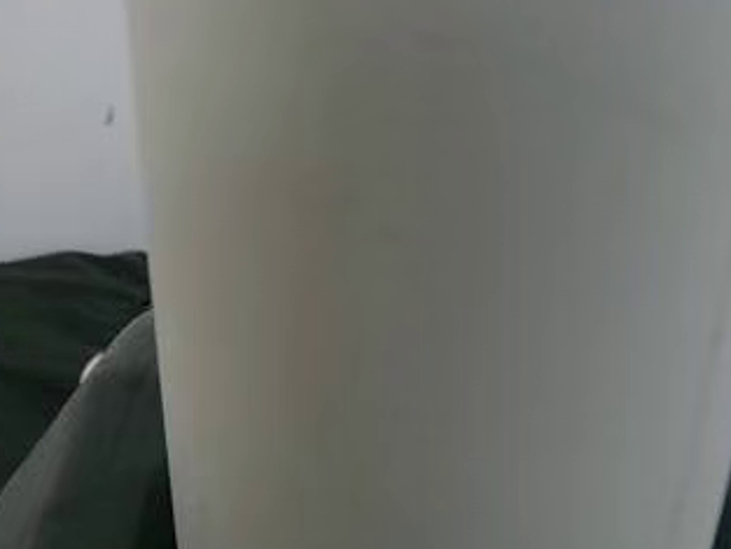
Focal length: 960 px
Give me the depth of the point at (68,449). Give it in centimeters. Approx. 6.6 cm
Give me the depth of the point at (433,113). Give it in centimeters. Approx. 5.2 cm
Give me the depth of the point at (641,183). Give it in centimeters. Approx. 5.5 cm
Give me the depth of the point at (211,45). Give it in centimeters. Approx. 5.4 cm
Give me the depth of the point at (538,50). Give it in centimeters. Approx. 5.1 cm
